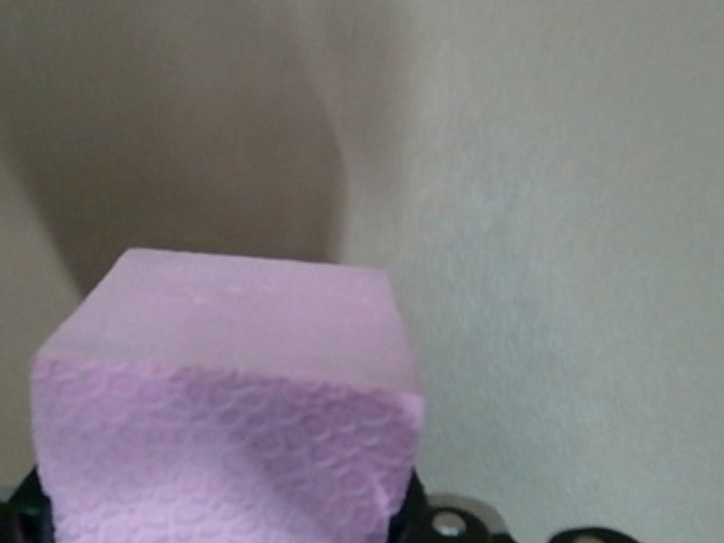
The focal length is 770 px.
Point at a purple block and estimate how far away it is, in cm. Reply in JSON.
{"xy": [225, 405], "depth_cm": 11.4}
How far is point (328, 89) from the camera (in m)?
0.190
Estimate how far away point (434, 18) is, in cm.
18.4
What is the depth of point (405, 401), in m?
0.112
